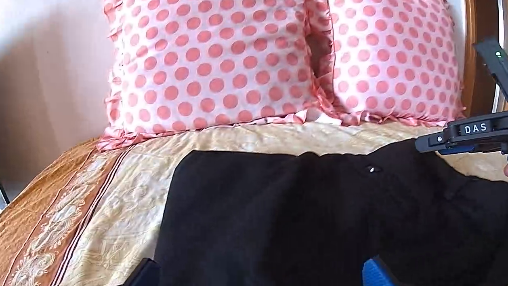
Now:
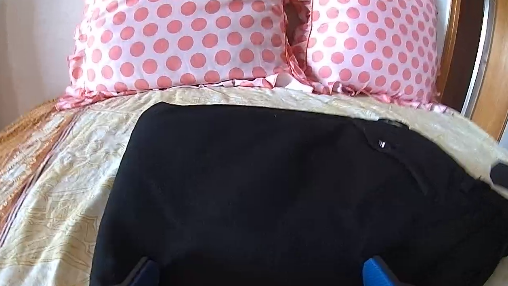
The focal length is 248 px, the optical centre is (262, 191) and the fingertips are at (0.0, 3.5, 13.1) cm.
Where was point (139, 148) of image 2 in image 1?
[180, 195]
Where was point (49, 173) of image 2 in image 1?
[100, 216]
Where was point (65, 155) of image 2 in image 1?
[113, 199]
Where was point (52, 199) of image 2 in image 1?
[106, 241]
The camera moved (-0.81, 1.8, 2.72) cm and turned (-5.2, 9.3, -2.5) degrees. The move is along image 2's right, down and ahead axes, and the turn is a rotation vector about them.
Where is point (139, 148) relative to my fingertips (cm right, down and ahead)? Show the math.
In image 1: (180, 195)
Lens distortion: too large to triangulate
Depth ≈ 17.0 cm
Right of the camera ≈ -9.3 cm
Down from the camera ≈ -3.3 cm
Offset = (right, down, depth) − fingertips = (-9.3, -3.3, 17.0) − (0.0, 3.5, 13.1) = (-9.3, -6.8, 3.9) cm
If I closed now, would that point be between the fingertips? no
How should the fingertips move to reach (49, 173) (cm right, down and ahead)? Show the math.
In image 1: (100, 216)
Lens distortion: too large to triangulate
Depth ≈ 18.2 cm
Right of the camera ≈ -21.6 cm
Down from the camera ≈ -1.9 cm
Offset = (right, down, depth) − fingertips = (-21.6, -1.9, 18.2) − (0.0, 3.5, 13.1) = (-21.6, -5.4, 5.1) cm
If I closed now, would that point be between the fingertips? no
